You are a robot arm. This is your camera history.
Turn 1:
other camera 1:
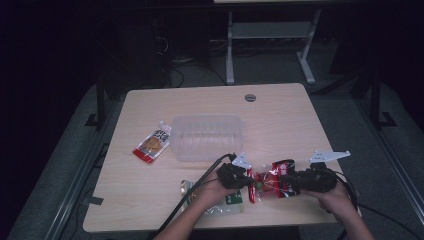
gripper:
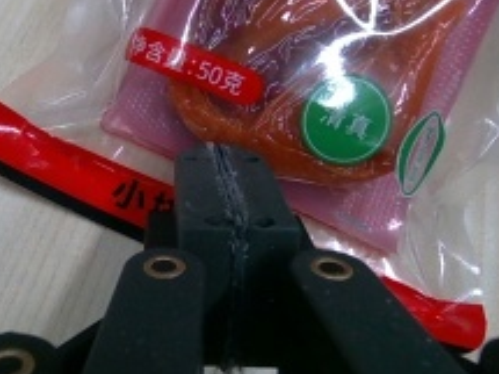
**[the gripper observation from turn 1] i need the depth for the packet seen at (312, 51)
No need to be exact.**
Measured from the camera, the packet seen at (312, 51) is 11 centimeters away.

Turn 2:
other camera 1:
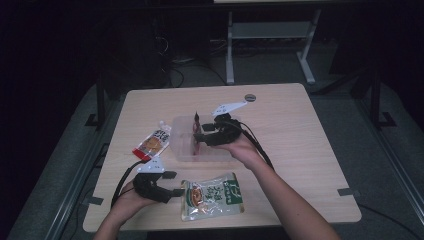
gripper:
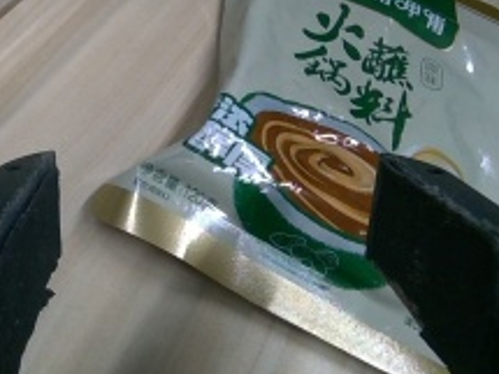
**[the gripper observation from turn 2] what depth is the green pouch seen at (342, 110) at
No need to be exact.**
The camera's distance to the green pouch seen at (342, 110) comes out to 17 centimeters.

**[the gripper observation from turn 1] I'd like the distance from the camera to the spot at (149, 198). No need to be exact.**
Along the camera's viewing axis, the spot at (149, 198) is 10 centimeters out.

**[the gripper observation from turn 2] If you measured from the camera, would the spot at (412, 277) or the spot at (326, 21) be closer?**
Comparing how far the spot at (412, 277) and the spot at (326, 21) are from the camera, the nearer is the spot at (412, 277).

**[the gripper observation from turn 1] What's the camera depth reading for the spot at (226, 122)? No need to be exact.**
The camera sees the spot at (226, 122) at a depth of 10 centimeters.

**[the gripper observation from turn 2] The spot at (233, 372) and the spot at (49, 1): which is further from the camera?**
Of the spot at (233, 372) and the spot at (49, 1), the camera is farther from the spot at (49, 1).

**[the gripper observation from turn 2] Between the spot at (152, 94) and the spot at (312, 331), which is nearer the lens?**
The spot at (312, 331) and the spot at (152, 94) differ in depth, and the closer of them is the spot at (312, 331).

